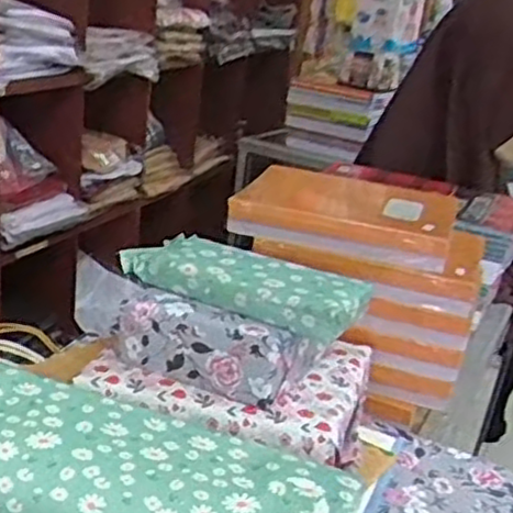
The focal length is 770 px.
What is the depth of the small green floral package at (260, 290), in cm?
64.9
